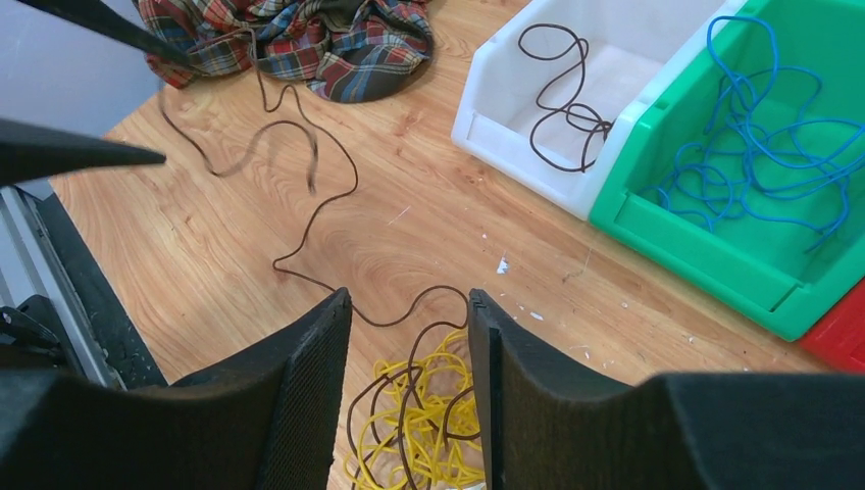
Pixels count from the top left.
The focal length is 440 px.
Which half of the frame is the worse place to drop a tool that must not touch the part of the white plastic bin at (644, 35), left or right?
right
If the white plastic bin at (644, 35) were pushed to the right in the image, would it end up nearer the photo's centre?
no
